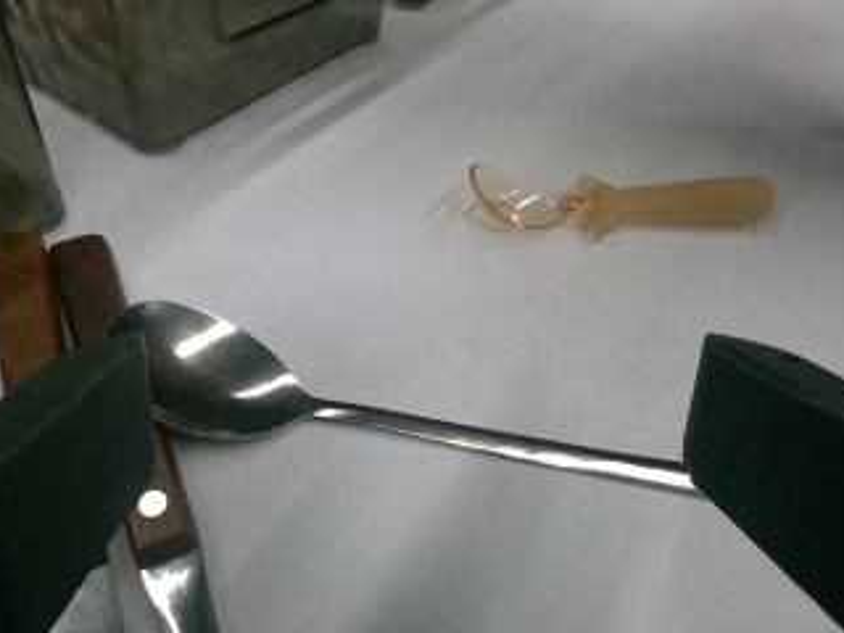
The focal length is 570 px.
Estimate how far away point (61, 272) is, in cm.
15.8
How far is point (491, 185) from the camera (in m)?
0.224
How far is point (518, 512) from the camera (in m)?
0.141
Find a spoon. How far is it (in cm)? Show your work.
Location: (718, 204)
Edges: (477, 197), (769, 211)
Span in pixels = √((769 - 477)² + (211 - 197)²) = 292 px
Actual span ≈ 11.4 cm
Depth = focal length × actual span / span in pixels = 570 × 11.4 / 292 = 22.3 cm
